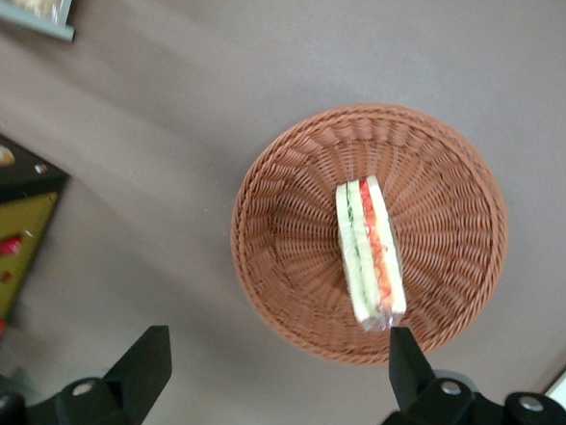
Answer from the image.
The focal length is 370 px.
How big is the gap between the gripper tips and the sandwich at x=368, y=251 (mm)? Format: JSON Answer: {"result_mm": 210}
